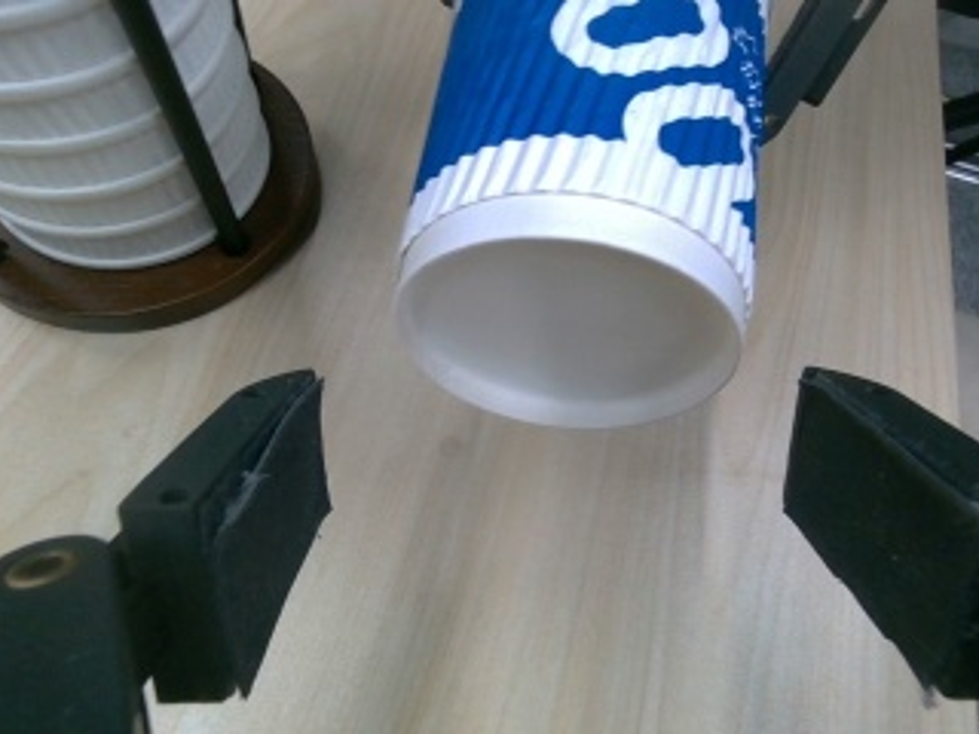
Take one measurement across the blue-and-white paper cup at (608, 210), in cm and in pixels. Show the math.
Real span ≈ 5.2 cm
Edge pixels: (413, 200), (752, 218)
Span in the image = sqrt((752 - 413)^2 + (218 - 200)^2) = 339 px
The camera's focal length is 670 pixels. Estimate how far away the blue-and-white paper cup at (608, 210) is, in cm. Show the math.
Depth = focal length * real span / span in the image = 670 * 5.2 / 339 = 10.3 cm
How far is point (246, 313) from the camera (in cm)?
19.4
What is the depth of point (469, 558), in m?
0.171
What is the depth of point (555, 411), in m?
0.126
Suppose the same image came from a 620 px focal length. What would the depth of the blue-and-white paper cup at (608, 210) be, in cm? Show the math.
Depth = focal length * real span / span in the image = 620 * 5.2 / 339 = 9.5 cm
